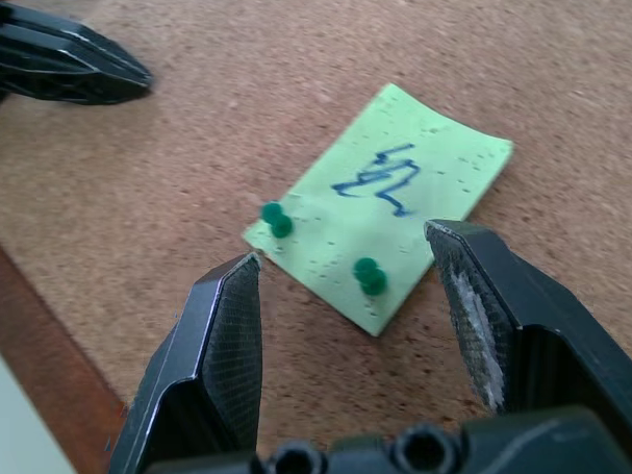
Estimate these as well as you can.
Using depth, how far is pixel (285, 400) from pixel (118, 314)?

6.0 centimeters

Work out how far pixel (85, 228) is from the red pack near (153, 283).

This image doesn't seem to have a red pack in it.

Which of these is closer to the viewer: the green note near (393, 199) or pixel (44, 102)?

The green note near (393, 199)

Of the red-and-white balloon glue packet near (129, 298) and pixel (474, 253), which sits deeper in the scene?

I'd need a view that shows the red-and-white balloon glue packet, and this one doesn't.

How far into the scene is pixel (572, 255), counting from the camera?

11.7 centimeters

